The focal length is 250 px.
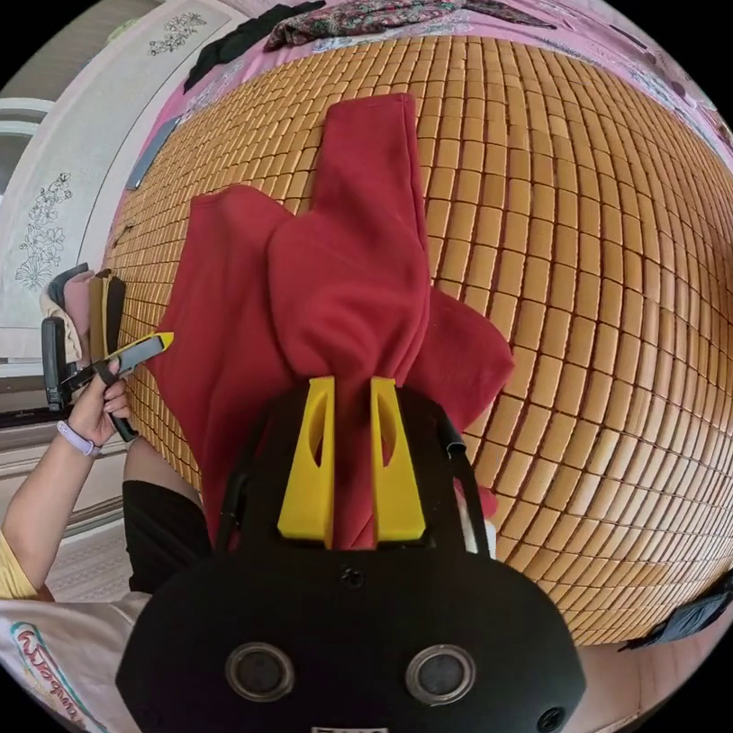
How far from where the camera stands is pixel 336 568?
44mm

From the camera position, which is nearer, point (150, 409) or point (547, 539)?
point (547, 539)

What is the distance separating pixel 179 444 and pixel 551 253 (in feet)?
1.839

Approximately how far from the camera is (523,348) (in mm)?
188

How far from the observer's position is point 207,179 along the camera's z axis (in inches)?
12.95

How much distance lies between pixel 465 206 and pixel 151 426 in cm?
62.8

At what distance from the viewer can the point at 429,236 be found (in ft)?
0.707

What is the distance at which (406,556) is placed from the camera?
46mm

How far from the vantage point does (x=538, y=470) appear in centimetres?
17.7

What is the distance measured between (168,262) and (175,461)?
376mm

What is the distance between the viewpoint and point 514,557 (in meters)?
0.177

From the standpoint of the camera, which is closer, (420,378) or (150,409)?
(420,378)

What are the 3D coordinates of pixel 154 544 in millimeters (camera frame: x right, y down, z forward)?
(-388, 325, 283)

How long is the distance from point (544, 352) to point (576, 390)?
0.143 feet

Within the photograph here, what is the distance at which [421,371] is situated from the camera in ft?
0.630

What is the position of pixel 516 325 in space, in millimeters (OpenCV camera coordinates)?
(126, -35, 190)

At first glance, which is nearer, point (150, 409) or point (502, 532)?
point (502, 532)

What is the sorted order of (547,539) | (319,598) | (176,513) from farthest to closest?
(176,513), (547,539), (319,598)

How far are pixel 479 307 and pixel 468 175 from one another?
13.9 cm

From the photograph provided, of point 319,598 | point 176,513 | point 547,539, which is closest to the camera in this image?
point 319,598

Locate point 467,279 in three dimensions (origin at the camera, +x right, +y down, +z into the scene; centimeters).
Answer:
(8.9, -7.6, 20.5)

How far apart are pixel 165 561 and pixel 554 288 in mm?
665

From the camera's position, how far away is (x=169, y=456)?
364mm
